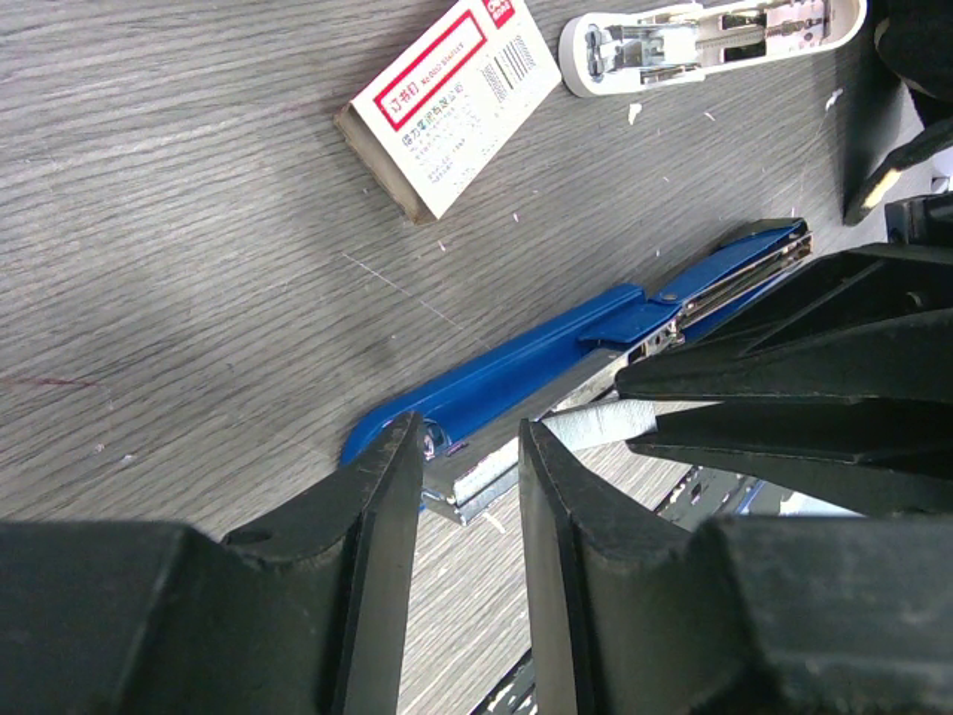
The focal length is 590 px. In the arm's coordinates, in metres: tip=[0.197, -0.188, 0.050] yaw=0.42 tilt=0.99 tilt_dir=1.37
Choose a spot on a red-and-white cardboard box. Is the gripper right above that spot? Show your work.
Red-and-white cardboard box: pixel (441, 110)
Spot straight below the gripper: (381, 401)
Offset right in the picture ≈ 0.006 m
Offset up in the picture ≈ 0.083 m
Picture right, in the arm's axes = (cos(yaw), sin(yaw)) = (cos(0.42), sin(0.42)) = (0.913, 0.408)
Picture up, in the arm's axes = (-sin(yaw), cos(yaw)) = (-0.408, 0.913)
Move = offset right · picture right + offset up · picture up = 0.006 · (0.913, 0.408) + 0.083 · (-0.408, 0.913) = (-0.028, 0.078) m
Target = tip + move = (0.197, -0.188) + (-0.028, 0.078) = (0.169, -0.110) m
Distance to move = √((-0.028)² + 0.078²) = 0.083 m
Lined up (within 0.02 m)? 0.083 ≥ 0.02, so no
